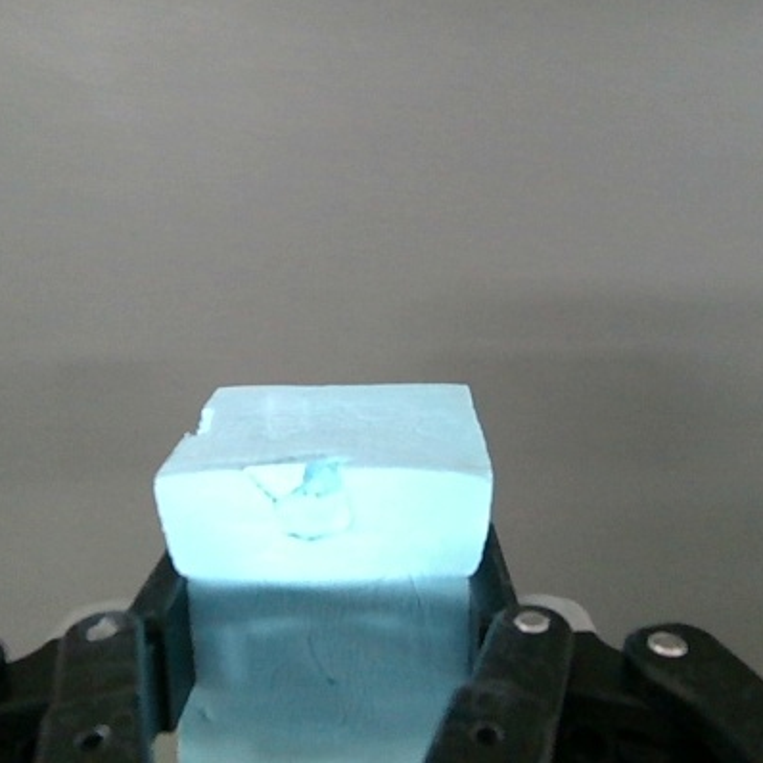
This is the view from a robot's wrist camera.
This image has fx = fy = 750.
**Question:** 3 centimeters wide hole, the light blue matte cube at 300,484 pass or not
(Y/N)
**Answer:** N

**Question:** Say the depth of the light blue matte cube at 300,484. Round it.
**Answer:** Around 5 inches.

